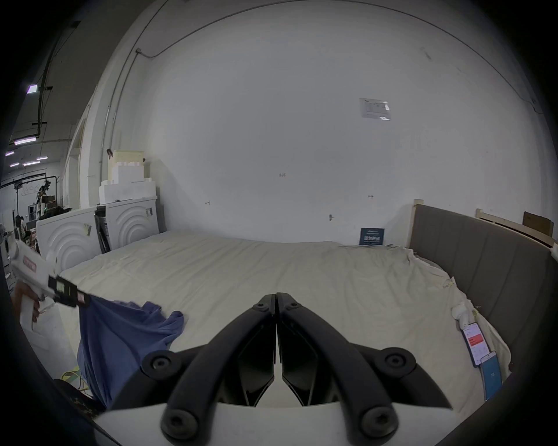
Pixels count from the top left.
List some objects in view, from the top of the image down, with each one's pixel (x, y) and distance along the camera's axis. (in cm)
dark blue sign: [368, 236]; 104.3 cm
beige bed sheet: [378, 297]; 47.4 cm

